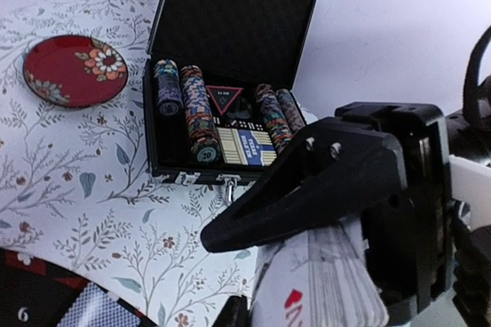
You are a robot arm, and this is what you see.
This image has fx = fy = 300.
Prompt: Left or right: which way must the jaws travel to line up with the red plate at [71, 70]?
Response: left

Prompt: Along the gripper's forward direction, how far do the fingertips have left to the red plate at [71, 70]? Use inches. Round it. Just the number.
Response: 12

